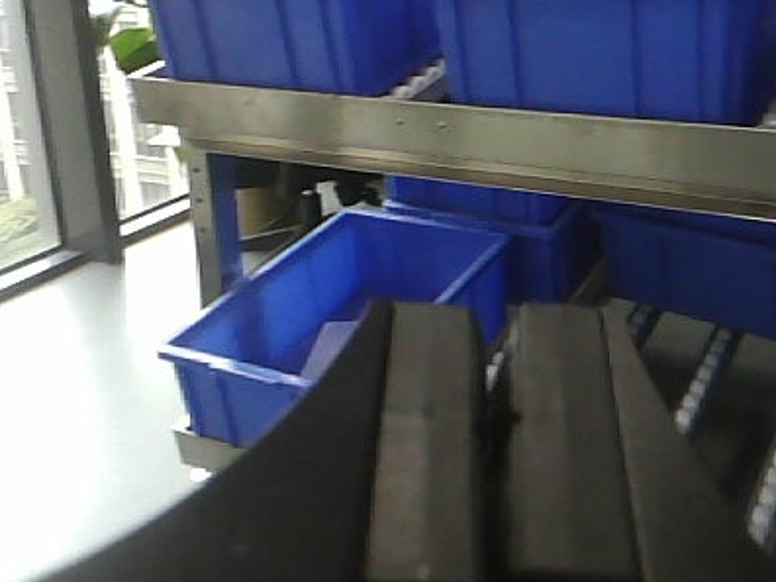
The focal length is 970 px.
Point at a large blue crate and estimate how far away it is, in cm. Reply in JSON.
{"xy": [263, 343], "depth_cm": 155.8}
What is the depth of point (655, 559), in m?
0.074
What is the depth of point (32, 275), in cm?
252.2
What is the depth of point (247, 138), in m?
1.205
